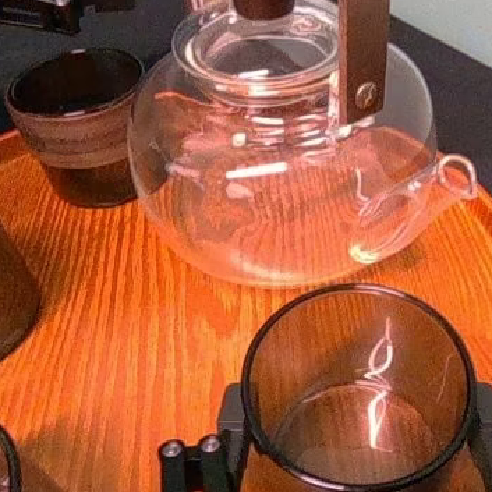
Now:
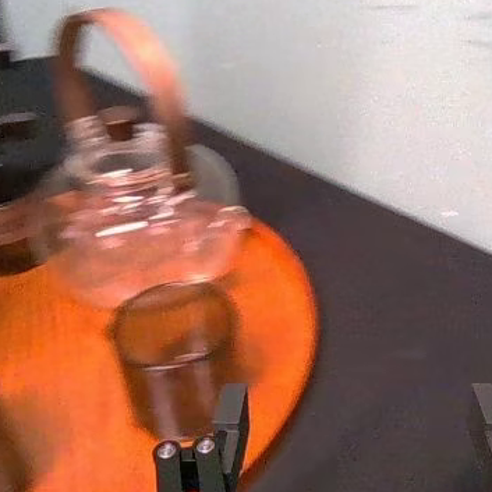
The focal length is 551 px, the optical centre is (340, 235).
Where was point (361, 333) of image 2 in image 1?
out of view
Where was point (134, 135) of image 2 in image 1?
[281, 12]
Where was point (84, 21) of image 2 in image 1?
out of view
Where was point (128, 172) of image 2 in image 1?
[271, 74]
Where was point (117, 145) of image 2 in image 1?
[256, 26]
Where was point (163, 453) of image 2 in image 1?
on the gripper
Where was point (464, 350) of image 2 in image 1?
out of view
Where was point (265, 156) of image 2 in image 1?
[453, 54]
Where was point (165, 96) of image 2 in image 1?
out of view
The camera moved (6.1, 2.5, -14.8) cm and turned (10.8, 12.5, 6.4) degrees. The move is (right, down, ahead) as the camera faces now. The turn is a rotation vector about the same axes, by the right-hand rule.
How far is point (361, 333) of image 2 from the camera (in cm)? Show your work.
In image 1: out of view, so can't triangulate
Depth by eye ≈ 37.3 cm
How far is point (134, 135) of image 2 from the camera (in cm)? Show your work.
In image 1: (281, 12)
Lens distortion: small
With the camera's turn undone = (281, 12) rotated by (-10.8, -12.5, -6.4) degrees = (142, 132)
Parallax in x = 142 − 134 = 8 px, too small to triangulate
Depth by eye ≈ 36.2 cm
